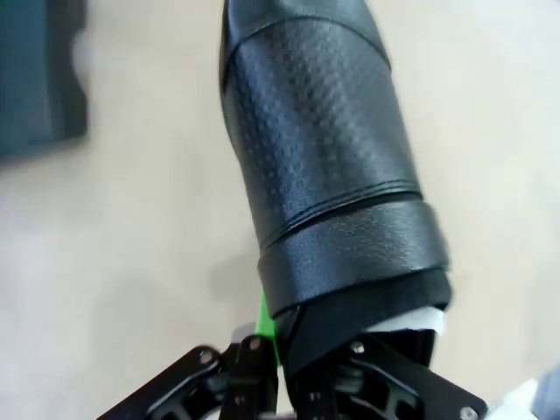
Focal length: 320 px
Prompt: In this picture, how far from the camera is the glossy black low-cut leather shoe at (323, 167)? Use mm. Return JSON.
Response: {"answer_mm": 95}

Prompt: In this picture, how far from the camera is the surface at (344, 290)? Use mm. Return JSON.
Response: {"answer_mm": 88}

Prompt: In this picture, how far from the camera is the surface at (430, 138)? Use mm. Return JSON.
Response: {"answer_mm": 287}

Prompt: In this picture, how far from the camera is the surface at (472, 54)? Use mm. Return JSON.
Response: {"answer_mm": 285}

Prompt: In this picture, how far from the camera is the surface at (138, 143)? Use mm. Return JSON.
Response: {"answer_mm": 263}

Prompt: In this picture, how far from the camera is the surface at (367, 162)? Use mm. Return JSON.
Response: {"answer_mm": 94}

